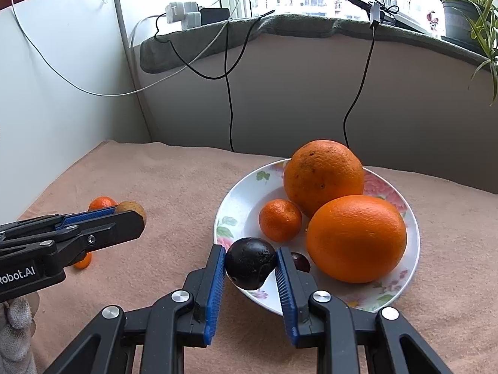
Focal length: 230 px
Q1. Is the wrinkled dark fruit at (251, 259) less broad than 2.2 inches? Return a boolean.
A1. true

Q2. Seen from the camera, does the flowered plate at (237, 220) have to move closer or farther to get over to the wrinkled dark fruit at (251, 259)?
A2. closer

